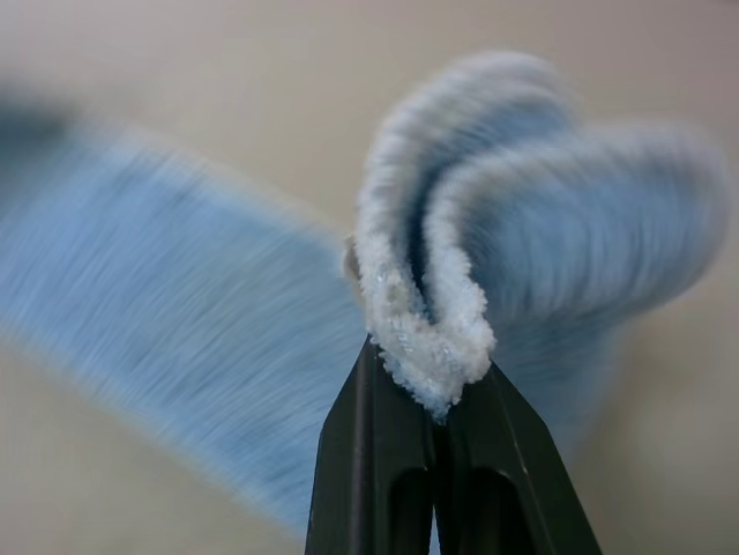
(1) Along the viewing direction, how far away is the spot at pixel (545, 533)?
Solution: 5.4 centimetres
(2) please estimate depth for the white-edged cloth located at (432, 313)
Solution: 7.3 centimetres
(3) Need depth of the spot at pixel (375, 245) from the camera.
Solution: 7.5 centimetres
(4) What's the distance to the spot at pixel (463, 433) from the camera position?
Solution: 6.3 centimetres
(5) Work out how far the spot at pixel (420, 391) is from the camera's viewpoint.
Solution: 6.6 centimetres
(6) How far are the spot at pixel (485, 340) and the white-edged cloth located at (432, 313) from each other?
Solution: 0.9 centimetres
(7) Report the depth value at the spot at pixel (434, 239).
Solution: 7.7 centimetres
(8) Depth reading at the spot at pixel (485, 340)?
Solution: 6.9 centimetres
